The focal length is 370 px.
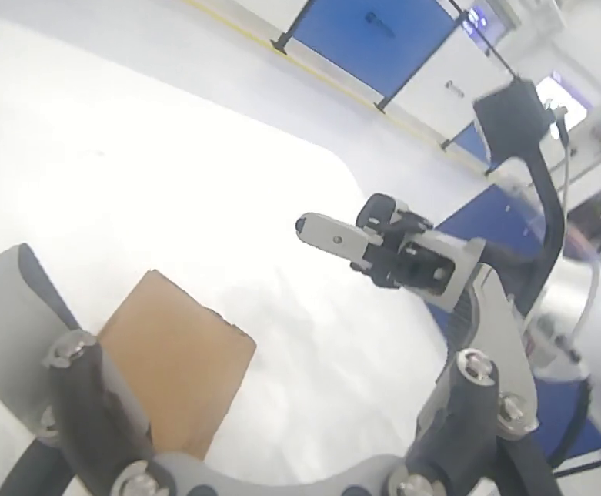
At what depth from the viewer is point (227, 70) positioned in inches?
90.42

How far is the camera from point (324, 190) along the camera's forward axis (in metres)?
0.618

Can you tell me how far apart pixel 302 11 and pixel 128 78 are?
295.8 cm

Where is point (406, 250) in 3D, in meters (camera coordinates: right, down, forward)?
(0.069, 0.002, 0.244)

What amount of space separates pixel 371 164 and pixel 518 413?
2.933m

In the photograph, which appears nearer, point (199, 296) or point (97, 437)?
point (97, 437)

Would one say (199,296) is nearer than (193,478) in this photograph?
No

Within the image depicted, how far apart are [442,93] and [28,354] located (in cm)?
455.9

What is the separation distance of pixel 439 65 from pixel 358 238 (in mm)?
4139

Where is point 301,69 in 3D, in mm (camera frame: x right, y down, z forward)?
(7, -1550, 3198)

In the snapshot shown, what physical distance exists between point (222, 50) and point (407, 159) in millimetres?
1994

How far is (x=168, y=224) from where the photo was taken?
36.0 centimetres

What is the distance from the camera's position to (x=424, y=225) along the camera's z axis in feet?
0.862

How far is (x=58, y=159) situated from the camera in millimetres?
321

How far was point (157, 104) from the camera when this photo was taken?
465 millimetres

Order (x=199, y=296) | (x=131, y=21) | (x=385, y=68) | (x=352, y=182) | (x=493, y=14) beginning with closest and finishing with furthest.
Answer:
1. (x=199, y=296)
2. (x=352, y=182)
3. (x=131, y=21)
4. (x=385, y=68)
5. (x=493, y=14)

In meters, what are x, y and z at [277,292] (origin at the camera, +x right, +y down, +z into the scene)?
(-0.025, 0.048, 0.402)

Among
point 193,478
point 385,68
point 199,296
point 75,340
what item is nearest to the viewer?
point 193,478

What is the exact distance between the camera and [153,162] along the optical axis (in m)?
0.399

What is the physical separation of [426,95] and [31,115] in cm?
426.6

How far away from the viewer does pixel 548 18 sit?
4994 millimetres

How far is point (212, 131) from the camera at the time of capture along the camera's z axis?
1.674 feet

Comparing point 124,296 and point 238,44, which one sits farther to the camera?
point 238,44
